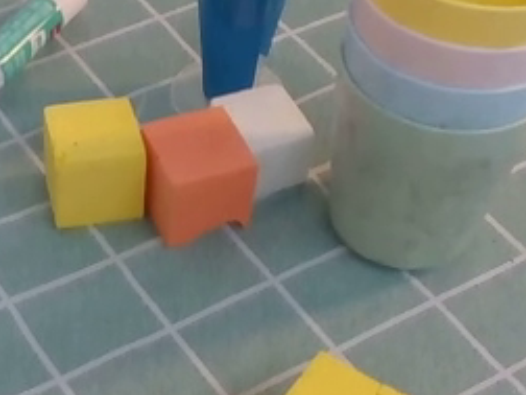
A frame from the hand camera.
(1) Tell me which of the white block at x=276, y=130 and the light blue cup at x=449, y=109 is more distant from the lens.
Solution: white block
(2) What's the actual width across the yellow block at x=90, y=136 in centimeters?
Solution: 3.7
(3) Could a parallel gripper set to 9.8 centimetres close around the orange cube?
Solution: yes
